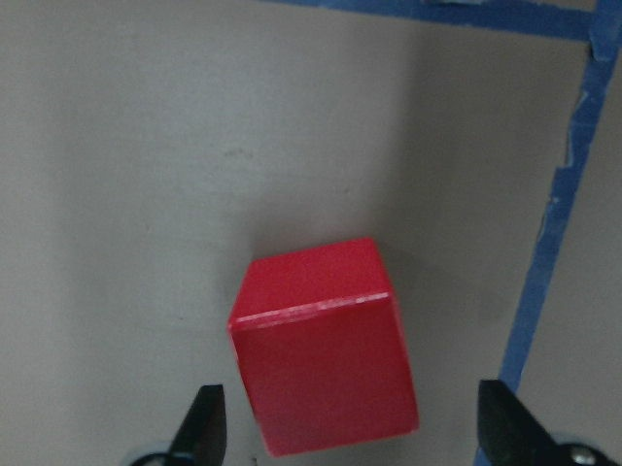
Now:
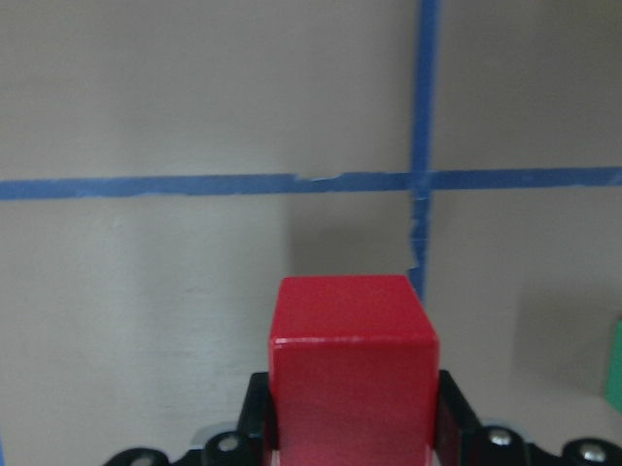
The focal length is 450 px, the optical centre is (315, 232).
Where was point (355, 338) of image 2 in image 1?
moved
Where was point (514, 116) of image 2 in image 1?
out of view
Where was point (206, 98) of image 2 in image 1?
out of view
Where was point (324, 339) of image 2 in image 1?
moved
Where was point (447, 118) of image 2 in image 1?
out of view
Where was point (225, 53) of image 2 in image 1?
out of view
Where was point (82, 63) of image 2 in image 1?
out of view
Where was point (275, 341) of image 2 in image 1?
moved
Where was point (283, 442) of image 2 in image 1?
moved
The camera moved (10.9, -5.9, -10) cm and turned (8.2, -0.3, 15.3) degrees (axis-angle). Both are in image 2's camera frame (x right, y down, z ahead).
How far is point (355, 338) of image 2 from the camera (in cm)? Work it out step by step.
Same point in image 1: it moved, so can't triangulate
Depth by eye ≈ 13.2 cm
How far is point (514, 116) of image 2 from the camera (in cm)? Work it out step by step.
Same point in image 1: out of view, so can't triangulate
Depth by eye ≈ 25.0 cm
